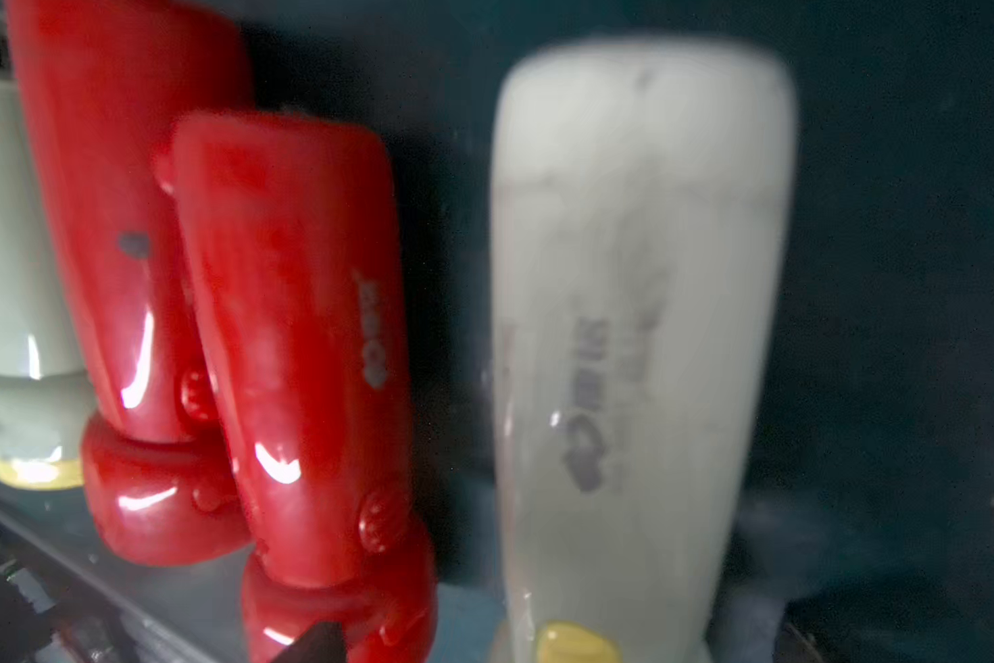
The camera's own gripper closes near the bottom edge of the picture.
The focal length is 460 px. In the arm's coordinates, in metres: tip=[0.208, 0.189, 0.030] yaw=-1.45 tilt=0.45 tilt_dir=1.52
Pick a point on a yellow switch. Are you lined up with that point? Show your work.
Yellow switch: pixel (579, 660)
Spot straight below the gripper: (555, 646)
Gap right in the picture ≈ 0.010 m
Gap up in the picture ≈ 0.015 m (measured in the arm's xy plane; from this camera angle, the point appears below the landing spot)
Picture right, in the arm's axes = (cos(yaw), sin(yaw)) = (cos(-1.45), sin(-1.45)) = (0.121, -0.993)
Picture up, in the arm's axes = (-sin(yaw), cos(yaw)) = (0.993, 0.121)
Move = gap right × picture right + gap up × picture up = 0.010 × (0.121, -0.993) + 0.015 × (0.993, 0.121) = (0.016, -0.008) m
Goal = tip + move = (0.208, 0.189) + (0.016, -0.008) = (0.224, 0.181) m
Length of the move = √(0.016² + (-0.008)²) = 0.018 m
Lined up (within 0.02 m)? 0.018 < 0.02, so yes
